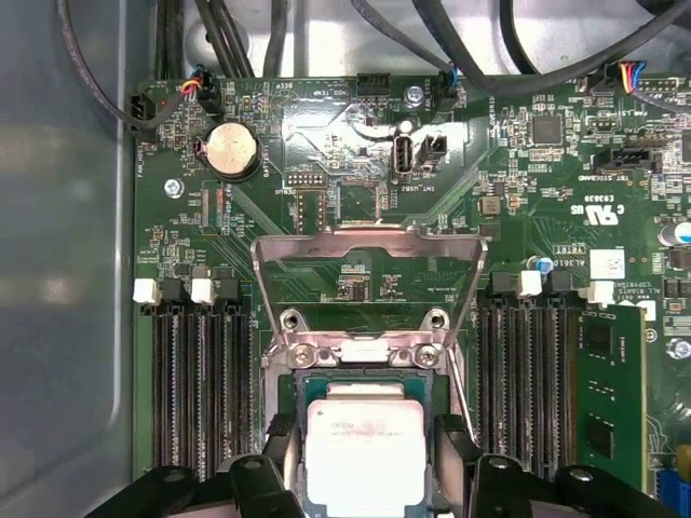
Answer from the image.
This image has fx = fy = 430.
What's the grasp width for the chip at (x=545, y=124)?
0.011 m
need distance the green motherboard at (x=569, y=177) to the chip at (x=545, y=124)
0.023 m
